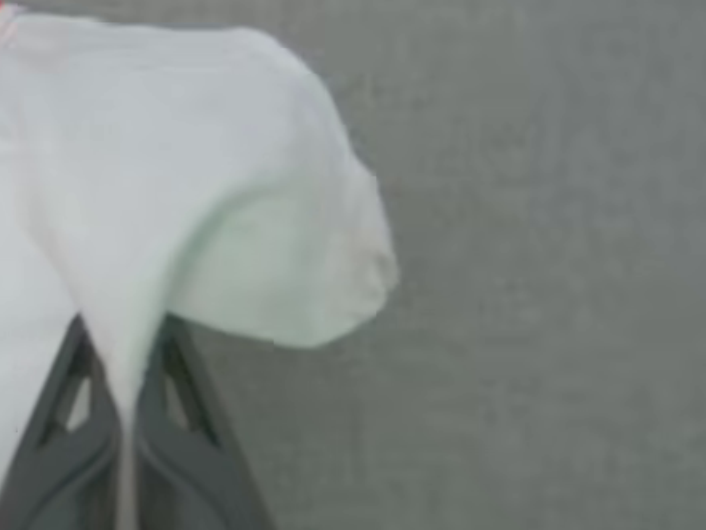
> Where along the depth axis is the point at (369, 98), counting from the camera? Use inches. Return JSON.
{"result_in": 7.7}
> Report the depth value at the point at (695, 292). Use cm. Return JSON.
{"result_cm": 20.6}
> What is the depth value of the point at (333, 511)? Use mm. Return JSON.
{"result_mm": 171}
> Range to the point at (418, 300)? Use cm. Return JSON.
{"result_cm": 18.7}
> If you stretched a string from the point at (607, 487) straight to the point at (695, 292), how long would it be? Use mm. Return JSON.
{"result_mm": 51}
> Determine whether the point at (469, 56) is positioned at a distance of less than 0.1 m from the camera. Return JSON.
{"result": false}
